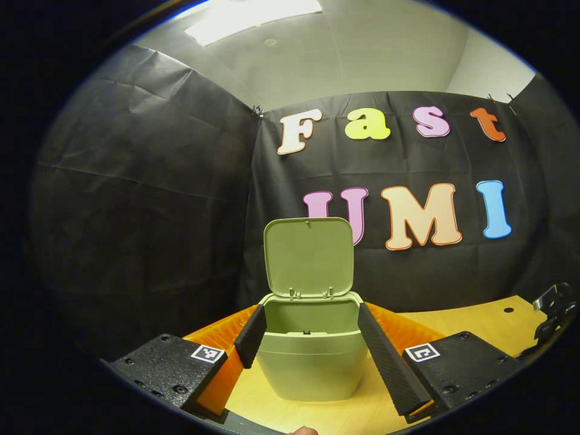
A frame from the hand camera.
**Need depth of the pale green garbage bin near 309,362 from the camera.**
21.2 cm

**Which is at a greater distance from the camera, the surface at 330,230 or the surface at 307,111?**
the surface at 307,111

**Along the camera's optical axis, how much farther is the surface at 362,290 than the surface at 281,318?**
32.4 cm

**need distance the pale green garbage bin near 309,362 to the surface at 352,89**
154.5 cm

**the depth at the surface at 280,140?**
100.6 cm

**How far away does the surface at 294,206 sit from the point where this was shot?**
92.2 cm

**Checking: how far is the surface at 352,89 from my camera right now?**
99.4 cm

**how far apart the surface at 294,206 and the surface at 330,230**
55.4 cm

